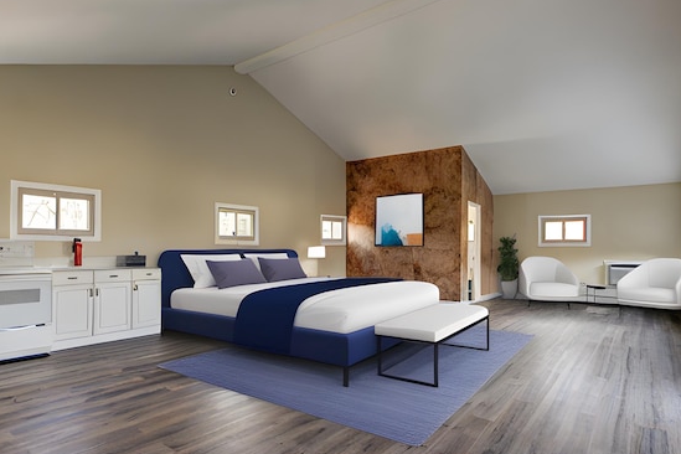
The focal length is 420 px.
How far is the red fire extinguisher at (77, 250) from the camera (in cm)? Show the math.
Edges: (77, 237), (77, 267)
Physical span ≈ 31.9 cm
Span in pixels = 267 - 237 = 30 px
Depth = focal length * physical span / span in pixels = 420 * 31.9 / 30 = 446.6 cm
